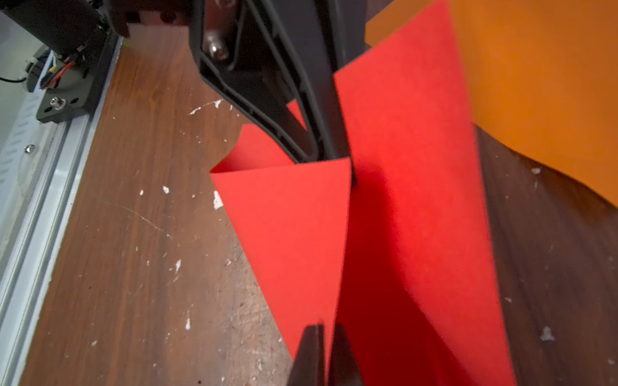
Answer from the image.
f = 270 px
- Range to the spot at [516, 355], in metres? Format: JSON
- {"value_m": 0.116}
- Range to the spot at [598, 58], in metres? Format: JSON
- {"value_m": 0.150}
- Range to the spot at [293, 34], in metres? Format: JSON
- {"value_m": 0.073}
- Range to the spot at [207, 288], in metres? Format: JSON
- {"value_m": 0.169}
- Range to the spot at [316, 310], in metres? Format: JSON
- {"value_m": 0.089}
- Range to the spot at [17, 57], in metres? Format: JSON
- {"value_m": 0.378}
